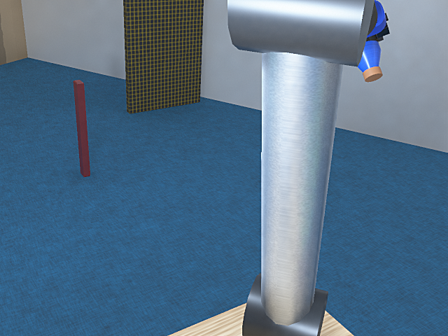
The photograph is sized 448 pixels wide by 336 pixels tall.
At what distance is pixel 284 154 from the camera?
1.369ft

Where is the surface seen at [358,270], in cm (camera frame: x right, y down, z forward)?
(50.5, 38.6, 195.9)

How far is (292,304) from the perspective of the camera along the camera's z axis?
56.2cm

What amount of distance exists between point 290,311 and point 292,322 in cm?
2.3

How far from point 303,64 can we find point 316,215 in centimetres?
16.6

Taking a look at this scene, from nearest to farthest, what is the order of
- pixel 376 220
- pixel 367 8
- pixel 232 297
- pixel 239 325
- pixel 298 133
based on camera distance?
pixel 367 8
pixel 298 133
pixel 239 325
pixel 232 297
pixel 376 220

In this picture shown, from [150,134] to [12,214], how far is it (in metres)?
1.017

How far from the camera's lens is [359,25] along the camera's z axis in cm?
31.5

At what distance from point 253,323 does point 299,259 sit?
13.8cm

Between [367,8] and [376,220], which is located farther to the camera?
[376,220]

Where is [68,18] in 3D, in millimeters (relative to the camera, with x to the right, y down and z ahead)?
(-1156, -1114, 3878)

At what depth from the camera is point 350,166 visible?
9.040 feet

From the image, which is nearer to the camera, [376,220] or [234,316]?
[234,316]

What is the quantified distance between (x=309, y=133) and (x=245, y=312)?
0.936 feet

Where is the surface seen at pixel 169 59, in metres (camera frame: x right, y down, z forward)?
(-0.338, -0.678, 3.240)

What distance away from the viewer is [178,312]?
5.601 feet

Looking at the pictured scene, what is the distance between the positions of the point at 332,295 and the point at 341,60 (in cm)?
159.6

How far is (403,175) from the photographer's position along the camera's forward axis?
8.838 feet

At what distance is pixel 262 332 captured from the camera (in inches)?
23.70

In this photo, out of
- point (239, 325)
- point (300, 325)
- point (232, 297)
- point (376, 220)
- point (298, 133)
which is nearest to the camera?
point (298, 133)

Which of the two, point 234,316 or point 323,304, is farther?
point 234,316

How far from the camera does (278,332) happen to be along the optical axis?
595 millimetres

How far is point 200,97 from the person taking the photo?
11.778ft
